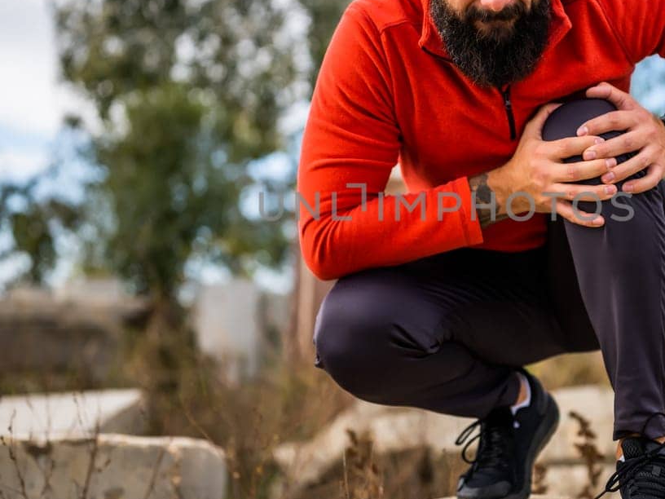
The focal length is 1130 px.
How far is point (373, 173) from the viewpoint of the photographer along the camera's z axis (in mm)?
2828

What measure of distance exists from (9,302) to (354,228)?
5.76m

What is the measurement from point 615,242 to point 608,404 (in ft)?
7.95

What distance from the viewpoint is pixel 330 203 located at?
9.19 feet

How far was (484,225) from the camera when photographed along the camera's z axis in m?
2.78

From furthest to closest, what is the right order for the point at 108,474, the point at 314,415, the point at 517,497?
the point at 314,415
the point at 108,474
the point at 517,497

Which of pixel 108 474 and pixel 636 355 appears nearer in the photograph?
pixel 636 355

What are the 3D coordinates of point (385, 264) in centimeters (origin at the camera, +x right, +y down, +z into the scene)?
(14, 4, 286)

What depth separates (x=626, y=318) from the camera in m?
2.46

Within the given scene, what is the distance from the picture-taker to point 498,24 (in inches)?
103

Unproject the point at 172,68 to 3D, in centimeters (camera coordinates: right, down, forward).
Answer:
(-224, -255, 1608)

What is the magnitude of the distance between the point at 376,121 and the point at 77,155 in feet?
39.8

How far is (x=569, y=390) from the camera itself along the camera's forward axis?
5067mm

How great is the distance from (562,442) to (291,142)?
10.4 meters

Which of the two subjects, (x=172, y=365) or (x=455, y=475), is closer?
(x=455, y=475)

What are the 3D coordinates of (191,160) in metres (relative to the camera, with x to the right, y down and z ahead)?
(-1.64, -1.05, 13.38)

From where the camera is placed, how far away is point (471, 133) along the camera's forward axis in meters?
2.80

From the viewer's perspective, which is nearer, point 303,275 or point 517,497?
point 517,497

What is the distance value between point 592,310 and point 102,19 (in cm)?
1469

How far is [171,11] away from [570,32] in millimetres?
14219

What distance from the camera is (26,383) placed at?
6332 millimetres

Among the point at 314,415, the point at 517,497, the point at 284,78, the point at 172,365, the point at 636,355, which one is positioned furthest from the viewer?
the point at 284,78

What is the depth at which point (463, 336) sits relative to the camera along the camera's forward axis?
2.97 m
